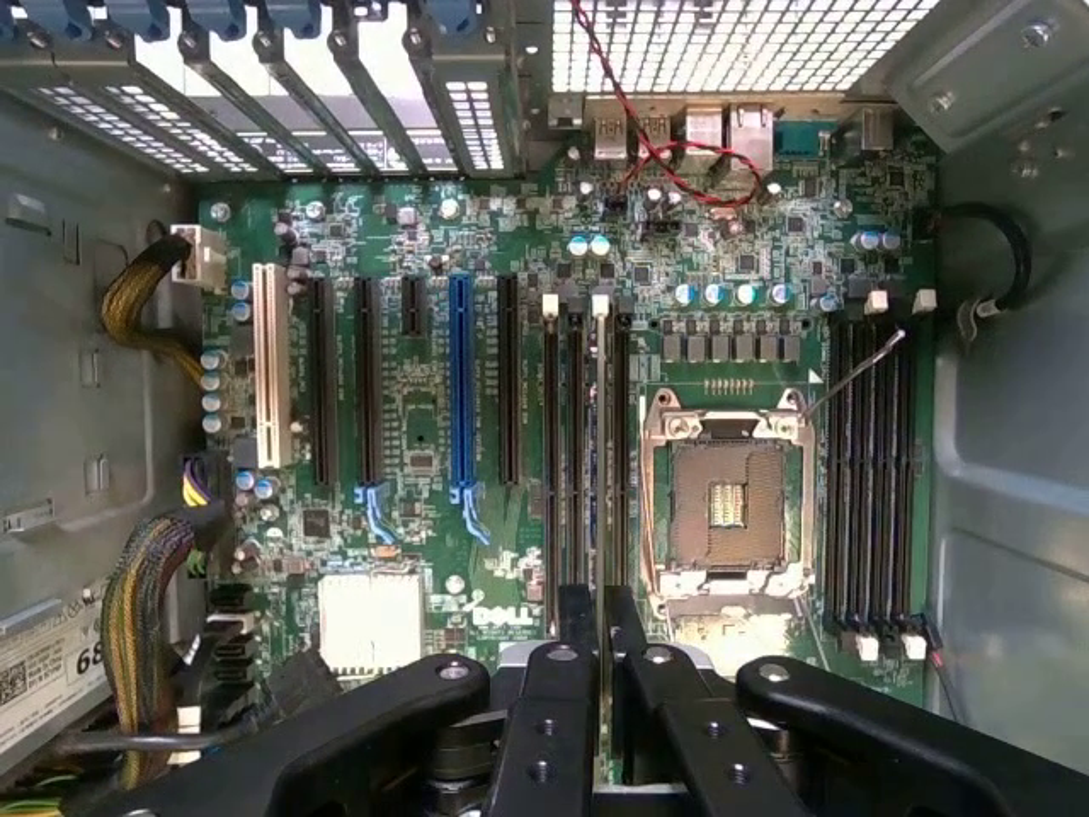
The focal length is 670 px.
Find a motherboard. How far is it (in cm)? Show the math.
Position in the image: (489, 395)
Edge pixels: (204, 391), (932, 414)
Span in the image = sqrt((932 - 204)^2 + (414 - 391)^2) = 728 px
True span: about 31.9 cm
Depth = focal length * true span / span in the image = 670 * 31.9 / 728 = 29.4 cm
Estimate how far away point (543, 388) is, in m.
0.292
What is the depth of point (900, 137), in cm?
28.4
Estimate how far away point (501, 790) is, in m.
0.072
